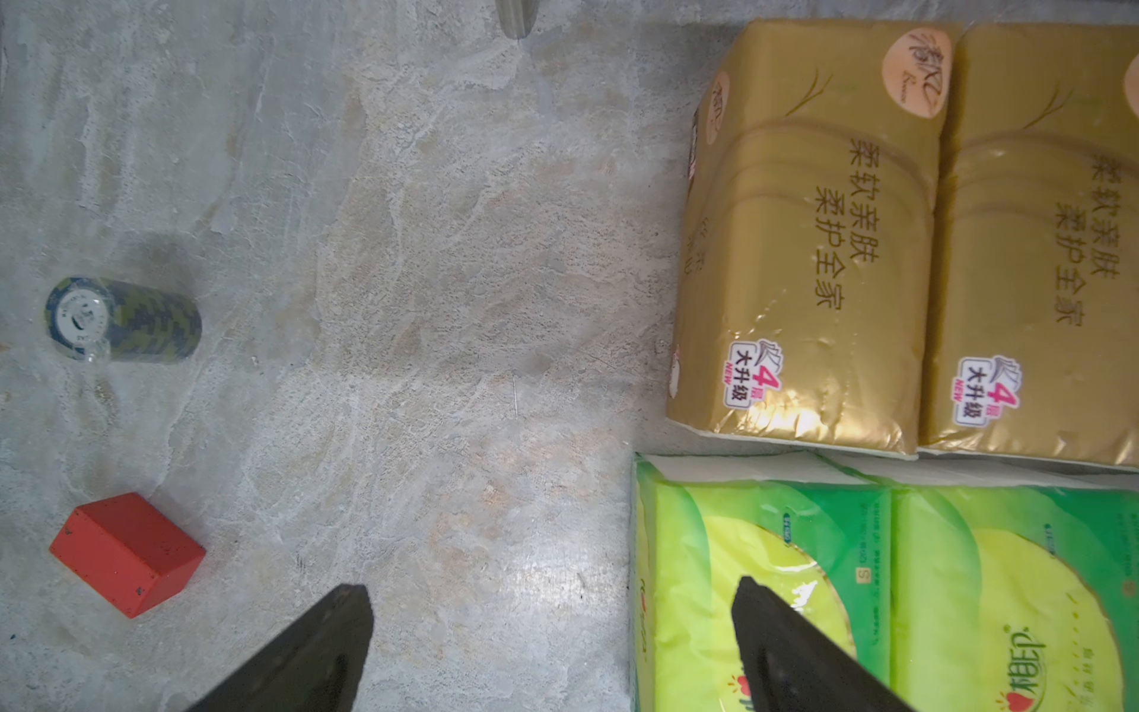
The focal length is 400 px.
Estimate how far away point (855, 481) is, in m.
0.166
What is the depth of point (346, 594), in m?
0.087
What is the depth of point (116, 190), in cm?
23.4
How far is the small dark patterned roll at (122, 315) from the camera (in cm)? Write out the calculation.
Real size ≈ 3.7 cm
Edges: (119, 360), (125, 282)
Size in the image = √((125 − 119)² + (360 − 282)²) = 78 px
Distance from the camera = focal length × real size ÷ size in the image = 400 × 3.7 ÷ 78 = 19.0 cm
